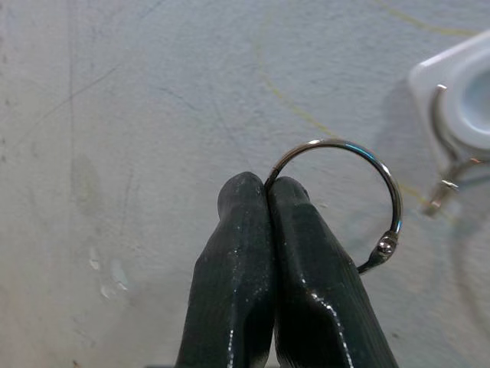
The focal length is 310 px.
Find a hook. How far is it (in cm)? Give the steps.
Pixel: (452, 165)
Edges: (448, 48), (448, 198)
Span in pixels = 198 - 48 = 150 px
Physical span ≈ 5.2 cm
Depth = focal length × physical span / span in pixels = 310 × 5.2 / 150 = 10.7 cm
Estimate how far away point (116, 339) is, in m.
0.283
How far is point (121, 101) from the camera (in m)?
0.225
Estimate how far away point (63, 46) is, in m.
0.269
